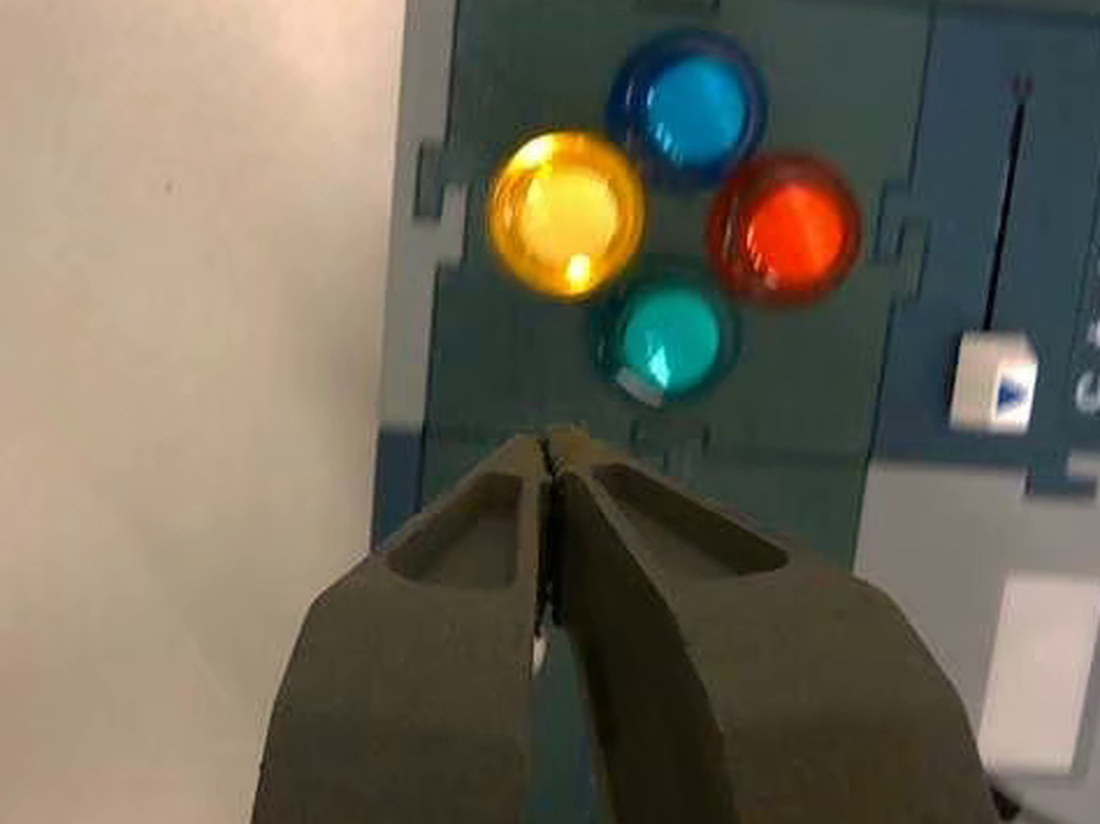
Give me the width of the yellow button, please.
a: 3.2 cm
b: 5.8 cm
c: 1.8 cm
a
